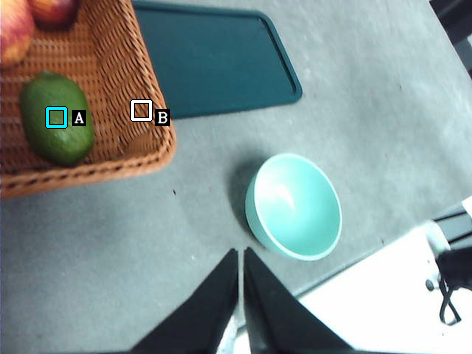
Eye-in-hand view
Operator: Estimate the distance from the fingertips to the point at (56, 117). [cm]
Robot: 21.7
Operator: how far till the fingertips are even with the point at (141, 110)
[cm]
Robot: 22.2
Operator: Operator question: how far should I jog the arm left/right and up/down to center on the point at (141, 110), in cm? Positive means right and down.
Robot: (-9.8, -1.8)
